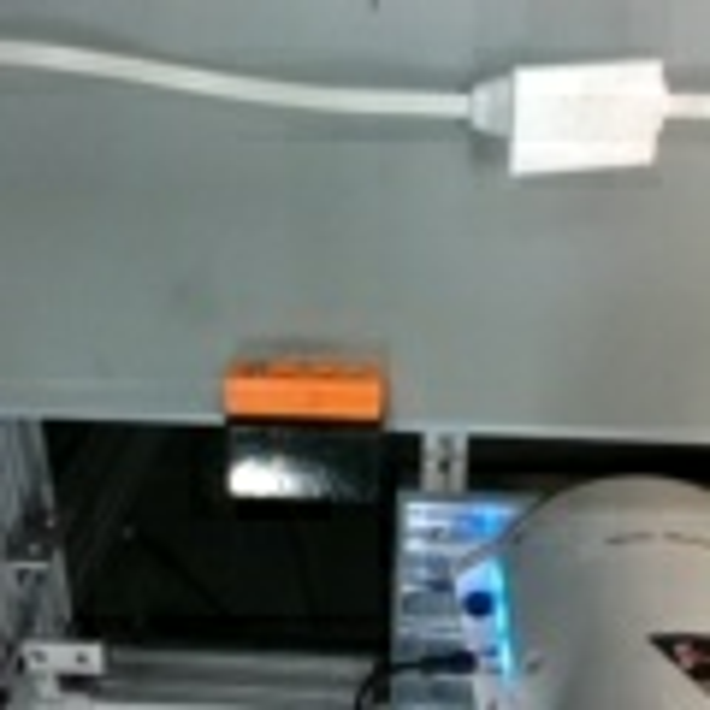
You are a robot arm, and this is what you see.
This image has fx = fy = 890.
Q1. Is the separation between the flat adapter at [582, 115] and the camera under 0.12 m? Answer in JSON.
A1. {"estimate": false}

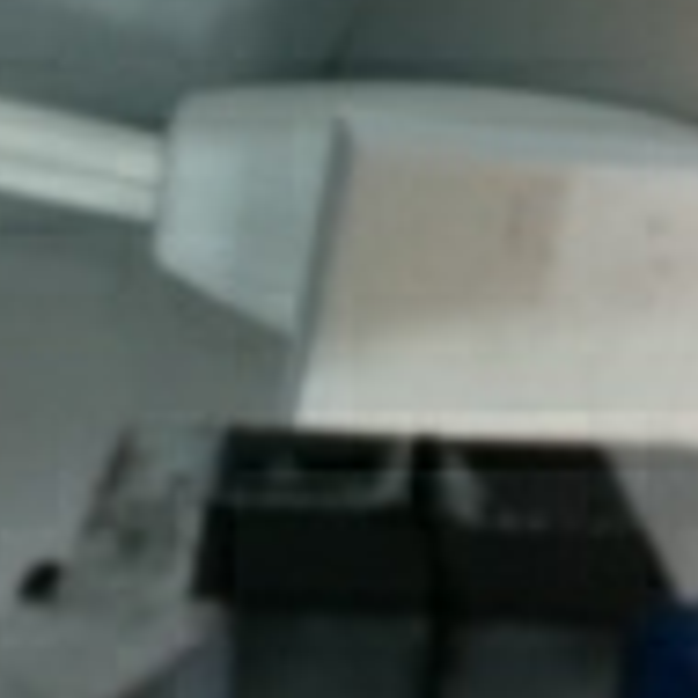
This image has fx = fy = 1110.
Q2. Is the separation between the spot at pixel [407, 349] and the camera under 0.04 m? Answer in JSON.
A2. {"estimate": false}

